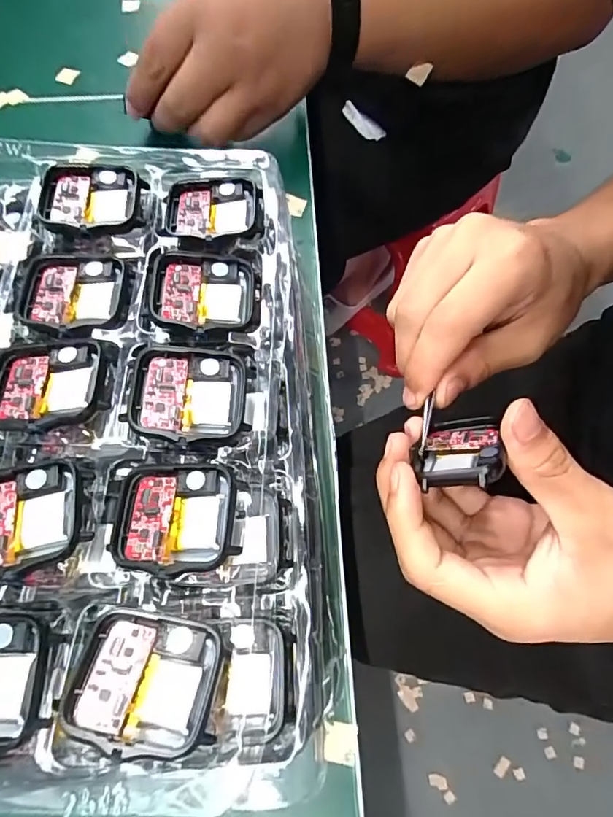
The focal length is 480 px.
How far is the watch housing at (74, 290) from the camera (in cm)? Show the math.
Edges: (21, 295), (130, 295)
True span: about 4.7 cm
Apparent span = 130 - 21 = 109 px
Distance from the camera = focal length * true span / apparent span = 480 * 4.7 / 109 = 20.7 cm
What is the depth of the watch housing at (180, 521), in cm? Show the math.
Edges: (113, 521), (233, 520)
True span: about 4.2 cm
Apparent span = sqrt((233 - 113)^2 + (521 - 520)^2) = 120 px
Distance from the camera = focal length * true span / apparent span = 480 * 4.2 / 120 = 16.8 cm
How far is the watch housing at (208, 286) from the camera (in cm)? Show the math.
Edges: (149, 290), (255, 290)
True span: about 4.6 cm
Apparent span = 255 - 149 = 106 px
Distance from the camera = focal length * true span / apparent span = 480 * 4.6 / 106 = 20.8 cm
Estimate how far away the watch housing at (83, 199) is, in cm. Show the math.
Edges: (39, 199), (138, 199)
True span: about 4.6 cm
Apparent span = 138 - 39 = 99 px
Distance from the camera = focal length * true span / apparent span = 480 * 4.6 / 99 = 22.3 cm
